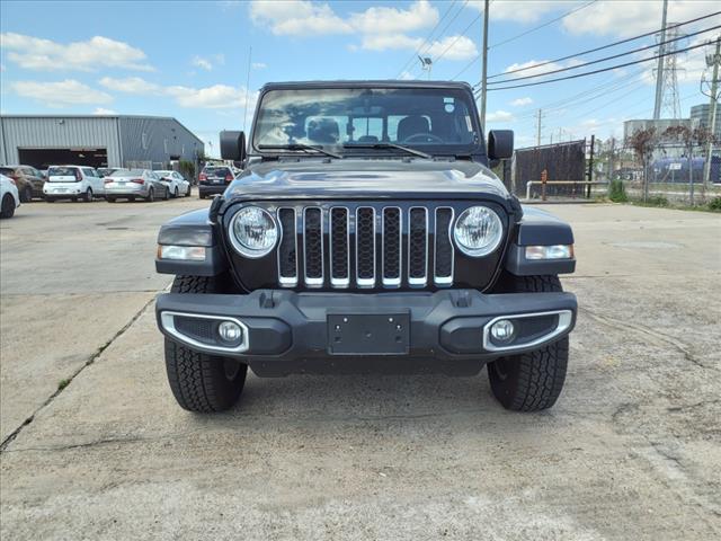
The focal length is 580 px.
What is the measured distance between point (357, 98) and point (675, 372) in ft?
9.33

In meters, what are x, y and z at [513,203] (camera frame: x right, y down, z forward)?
(0.73, -0.32, 2.75)

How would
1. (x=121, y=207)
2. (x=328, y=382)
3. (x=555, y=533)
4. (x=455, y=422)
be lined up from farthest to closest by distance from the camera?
1. (x=121, y=207)
2. (x=328, y=382)
3. (x=455, y=422)
4. (x=555, y=533)

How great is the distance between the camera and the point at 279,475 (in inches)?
105

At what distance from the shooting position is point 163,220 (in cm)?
1509

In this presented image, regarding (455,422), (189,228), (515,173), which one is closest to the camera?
(189,228)

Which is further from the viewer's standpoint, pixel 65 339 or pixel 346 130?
pixel 65 339

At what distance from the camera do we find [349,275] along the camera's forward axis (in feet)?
8.68

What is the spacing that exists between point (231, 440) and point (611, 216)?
1410 cm

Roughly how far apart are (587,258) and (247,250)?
6912 millimetres

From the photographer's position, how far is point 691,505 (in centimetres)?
236

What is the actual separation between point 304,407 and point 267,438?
42 cm

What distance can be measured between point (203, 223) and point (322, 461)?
128 centimetres

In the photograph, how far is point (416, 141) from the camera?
3.91 metres

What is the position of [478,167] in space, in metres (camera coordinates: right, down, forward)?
(0.70, -0.61, 3.42)

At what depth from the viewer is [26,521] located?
2371 millimetres

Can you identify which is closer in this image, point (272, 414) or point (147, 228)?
point (272, 414)

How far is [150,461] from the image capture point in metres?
2.82

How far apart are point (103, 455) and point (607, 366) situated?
3200 mm

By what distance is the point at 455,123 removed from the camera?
4020 millimetres

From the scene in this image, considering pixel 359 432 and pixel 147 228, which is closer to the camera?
pixel 359 432

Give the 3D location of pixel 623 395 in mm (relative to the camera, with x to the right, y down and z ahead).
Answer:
(1600, 757, 3504)

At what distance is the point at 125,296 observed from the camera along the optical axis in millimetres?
6281
